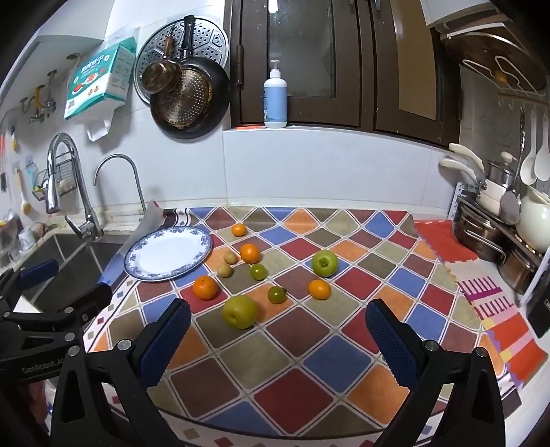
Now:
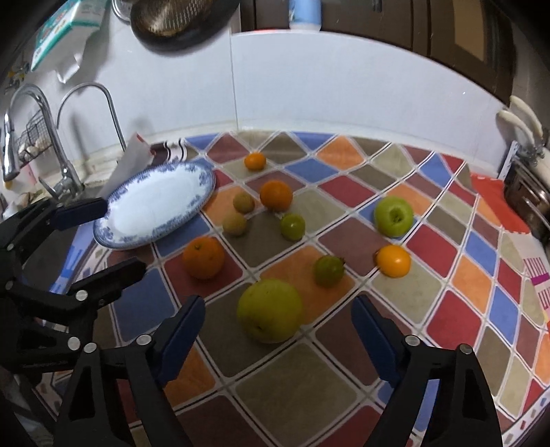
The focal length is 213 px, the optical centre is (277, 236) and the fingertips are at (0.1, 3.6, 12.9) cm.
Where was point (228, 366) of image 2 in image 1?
[216, 342]
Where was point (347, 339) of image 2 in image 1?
[284, 331]
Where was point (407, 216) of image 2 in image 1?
[331, 262]
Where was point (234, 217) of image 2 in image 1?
[224, 266]
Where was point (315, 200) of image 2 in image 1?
[276, 256]
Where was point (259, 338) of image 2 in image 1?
[232, 324]
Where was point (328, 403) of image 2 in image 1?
[271, 364]
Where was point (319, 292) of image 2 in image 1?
[271, 307]
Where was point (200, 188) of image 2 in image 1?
[201, 247]
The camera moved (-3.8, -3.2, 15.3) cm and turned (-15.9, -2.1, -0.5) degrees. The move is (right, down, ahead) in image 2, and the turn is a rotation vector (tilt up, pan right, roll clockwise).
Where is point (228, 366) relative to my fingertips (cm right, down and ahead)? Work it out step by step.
Match in image 1: (216, 342)
Lens distortion: noticeable, but triangulation still works here
Corrected for the turn = (216, 342) rotated by (15.9, 2.1, 0.5) degrees = (229, 275)
Disparity in y = 275 - 366 = -91 px
Pixels from centre = 275 - 236 = 39 px
Depth = (focal length * move down - pixels from centre * move ahead) / disparity = (213 * (-3.2) - 39 * 15.3) / (-91) = (-681.6 - 596.7) / (-91) = -1278.3 / (-91) = 14.0 cm
Right of the camera ~ -3.9 cm
Down from the camera ~ 10.1 cm
Offset = (right, down, depth) - fingertips = (-3.9, 10.1, 14.0) - (0.1, 3.6, 12.9) = (-4.0, 6.5, 1.1) cm
Between the fingers? no
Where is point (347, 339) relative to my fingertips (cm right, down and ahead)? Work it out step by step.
Match in image 1: (284, 331)
Lens distortion: noticeable, but triangulation still works here
Corrected for the turn = (284, 331) rotated by (15.9, 2.1, 0.5) degrees = (291, 267)
Disparity in y = 267 - 339 = -72 px
Pixels from centre = 267 - 236 = 31 px
Depth = (focal length * move down - pixels from centre * move ahead) / disparity = (213 * (-3.2) - 31 * 15.3) / (-72) = (-681.6 - 474.3) / (-72) = -1155.9 / (-72) = 16.1 cm
Right of the camera ~ 5.9 cm
Down from the camera ~ 8.8 cm
Offset = (right, down, depth) - fingertips = (5.9, 8.8, 16.1) - (0.1, 3.6, 12.9) = (5.8, 5.2, 3.2) cm
Between the fingers? no
